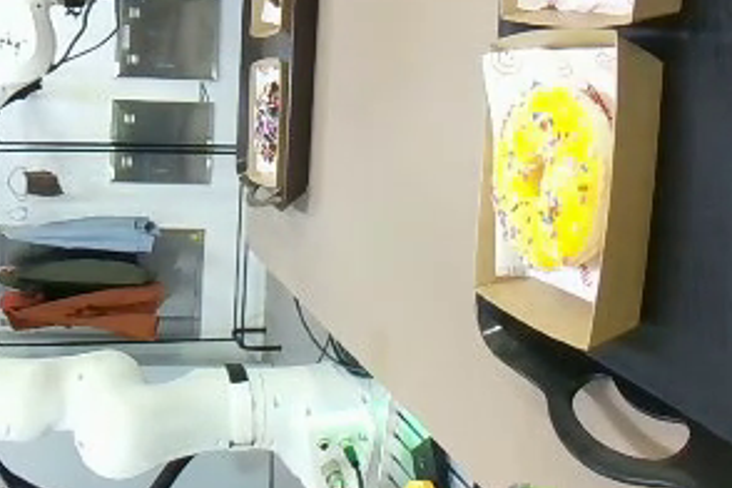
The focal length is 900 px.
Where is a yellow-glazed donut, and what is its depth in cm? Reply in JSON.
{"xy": [551, 148], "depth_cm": 41.8}
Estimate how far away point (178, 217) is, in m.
4.517
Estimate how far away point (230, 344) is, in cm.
466.9
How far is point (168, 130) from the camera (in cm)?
444.4
